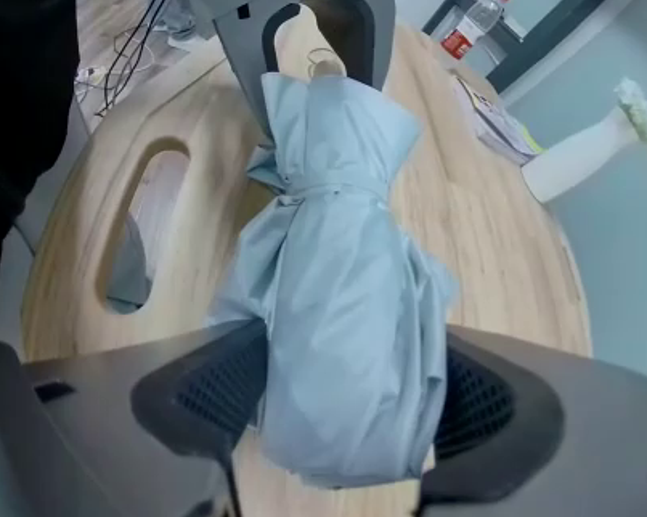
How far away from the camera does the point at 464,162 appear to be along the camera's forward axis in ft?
0.99

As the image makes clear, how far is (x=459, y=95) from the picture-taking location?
1.234 ft

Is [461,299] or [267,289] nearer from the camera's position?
[267,289]

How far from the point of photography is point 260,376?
0.10m

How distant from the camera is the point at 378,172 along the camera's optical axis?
113 mm

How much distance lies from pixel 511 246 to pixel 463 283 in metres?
0.14

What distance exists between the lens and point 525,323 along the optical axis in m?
0.26

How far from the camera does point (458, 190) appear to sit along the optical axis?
272 mm

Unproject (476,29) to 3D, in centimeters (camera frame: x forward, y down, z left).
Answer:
(30.9, -47.9, -32.9)

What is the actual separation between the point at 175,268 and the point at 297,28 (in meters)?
0.35

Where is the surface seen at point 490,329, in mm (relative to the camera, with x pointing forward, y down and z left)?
(226, 84, -175)

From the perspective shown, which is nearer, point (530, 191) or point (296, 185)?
point (296, 185)

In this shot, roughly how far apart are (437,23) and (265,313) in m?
2.07

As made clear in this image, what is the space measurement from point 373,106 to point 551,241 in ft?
1.63

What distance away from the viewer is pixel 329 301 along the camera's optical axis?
0.09 m

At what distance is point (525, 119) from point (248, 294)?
1.26 metres

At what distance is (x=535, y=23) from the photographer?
1.725 ft

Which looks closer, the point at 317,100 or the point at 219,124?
the point at 317,100

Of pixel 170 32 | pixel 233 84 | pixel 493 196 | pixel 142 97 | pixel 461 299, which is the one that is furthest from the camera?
pixel 170 32

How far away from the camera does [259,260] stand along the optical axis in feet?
0.35

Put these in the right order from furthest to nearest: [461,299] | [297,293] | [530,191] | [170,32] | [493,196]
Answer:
[170,32] → [530,191] → [493,196] → [461,299] → [297,293]

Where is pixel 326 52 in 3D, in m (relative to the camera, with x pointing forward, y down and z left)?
(0.250, -0.275, 0.001)

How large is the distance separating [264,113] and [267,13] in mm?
60
